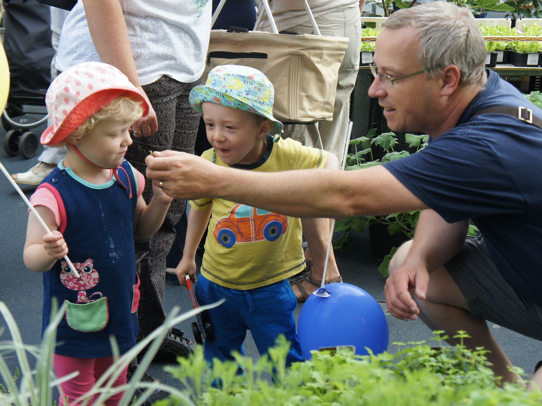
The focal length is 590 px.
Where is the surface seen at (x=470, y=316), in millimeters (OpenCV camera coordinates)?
(729, 416, 2139)

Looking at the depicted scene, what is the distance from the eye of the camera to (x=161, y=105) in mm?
2150

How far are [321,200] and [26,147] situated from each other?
4692 millimetres

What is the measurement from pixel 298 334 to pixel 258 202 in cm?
55

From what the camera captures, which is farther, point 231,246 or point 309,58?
point 309,58

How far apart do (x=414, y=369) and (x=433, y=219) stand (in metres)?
1.10

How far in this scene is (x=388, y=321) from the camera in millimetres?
3101

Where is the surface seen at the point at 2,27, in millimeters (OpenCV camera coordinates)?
(-3386, -2217, 7437)

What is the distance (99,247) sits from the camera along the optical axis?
6.13ft

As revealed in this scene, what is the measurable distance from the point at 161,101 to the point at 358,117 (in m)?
2.80

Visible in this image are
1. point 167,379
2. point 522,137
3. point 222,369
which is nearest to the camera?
point 222,369

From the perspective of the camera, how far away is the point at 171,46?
2.12m

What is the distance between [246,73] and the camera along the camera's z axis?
203cm

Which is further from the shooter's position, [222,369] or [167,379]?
[167,379]

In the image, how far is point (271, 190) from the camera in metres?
1.72

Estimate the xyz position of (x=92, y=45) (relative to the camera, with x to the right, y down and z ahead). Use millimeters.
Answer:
(-617, -547, 2038)

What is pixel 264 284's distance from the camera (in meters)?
2.12

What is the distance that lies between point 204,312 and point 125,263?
1.31 feet

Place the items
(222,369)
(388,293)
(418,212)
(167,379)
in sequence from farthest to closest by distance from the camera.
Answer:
(418,212) → (167,379) → (388,293) → (222,369)

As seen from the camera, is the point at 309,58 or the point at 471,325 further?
the point at 309,58

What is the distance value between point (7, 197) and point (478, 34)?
414 centimetres

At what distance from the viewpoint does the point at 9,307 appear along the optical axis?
10.3 feet

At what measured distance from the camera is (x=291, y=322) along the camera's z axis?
219cm
